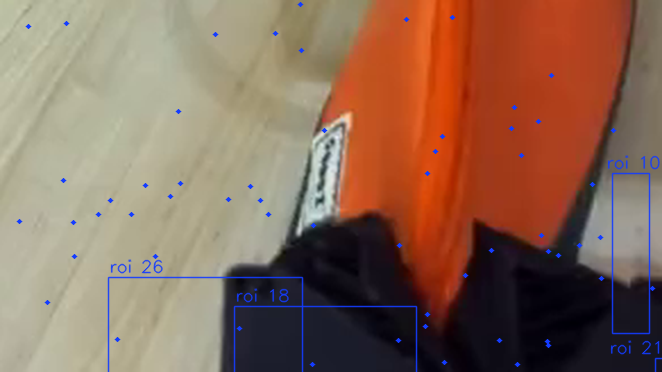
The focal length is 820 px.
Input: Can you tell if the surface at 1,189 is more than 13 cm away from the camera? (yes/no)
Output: Yes
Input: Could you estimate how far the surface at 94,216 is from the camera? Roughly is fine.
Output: 29 cm
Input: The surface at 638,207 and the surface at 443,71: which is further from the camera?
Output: The surface at 638,207
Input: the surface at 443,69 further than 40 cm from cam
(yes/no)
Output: No
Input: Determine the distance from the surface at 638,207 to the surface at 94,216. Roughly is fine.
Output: 18 cm
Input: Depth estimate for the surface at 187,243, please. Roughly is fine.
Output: 28 cm
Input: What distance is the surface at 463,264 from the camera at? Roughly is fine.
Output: 16 cm
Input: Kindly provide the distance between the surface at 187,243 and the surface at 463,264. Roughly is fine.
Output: 14 cm
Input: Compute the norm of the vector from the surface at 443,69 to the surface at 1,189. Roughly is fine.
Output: 19 cm
